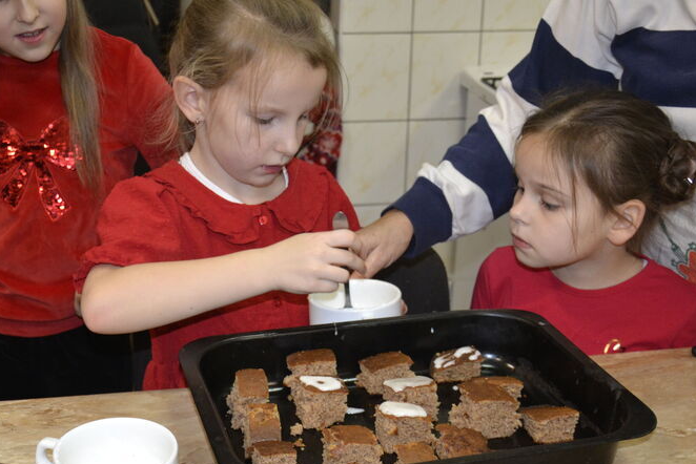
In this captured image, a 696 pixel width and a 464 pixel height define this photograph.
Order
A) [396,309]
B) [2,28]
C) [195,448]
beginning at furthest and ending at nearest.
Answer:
[2,28], [396,309], [195,448]

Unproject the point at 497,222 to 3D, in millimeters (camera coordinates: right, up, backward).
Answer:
(490, 32, -3044)

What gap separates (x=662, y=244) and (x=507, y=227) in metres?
1.36

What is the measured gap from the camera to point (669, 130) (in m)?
1.51

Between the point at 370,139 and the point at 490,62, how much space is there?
0.49 meters

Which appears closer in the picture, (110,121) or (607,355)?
(607,355)

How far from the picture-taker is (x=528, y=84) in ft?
5.67

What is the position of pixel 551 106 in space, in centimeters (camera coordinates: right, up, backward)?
(35, 22, -161)

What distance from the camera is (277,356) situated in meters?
1.21

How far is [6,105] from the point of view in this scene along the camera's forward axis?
1700 millimetres

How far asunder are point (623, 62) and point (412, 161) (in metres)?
1.69

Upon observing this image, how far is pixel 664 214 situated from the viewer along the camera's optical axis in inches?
63.3

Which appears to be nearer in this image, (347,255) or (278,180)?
(347,255)

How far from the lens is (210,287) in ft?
3.83

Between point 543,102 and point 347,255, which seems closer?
point 347,255

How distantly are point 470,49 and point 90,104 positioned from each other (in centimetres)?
179

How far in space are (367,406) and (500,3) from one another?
228 centimetres

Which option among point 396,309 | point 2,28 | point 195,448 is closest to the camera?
point 195,448

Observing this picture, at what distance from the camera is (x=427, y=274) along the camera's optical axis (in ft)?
5.55

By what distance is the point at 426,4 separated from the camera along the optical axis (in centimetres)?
309

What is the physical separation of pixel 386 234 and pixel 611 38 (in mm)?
525

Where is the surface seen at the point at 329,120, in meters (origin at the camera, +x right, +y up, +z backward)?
(-0.04, 0.21, -1.73)

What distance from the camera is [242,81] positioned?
1339 millimetres
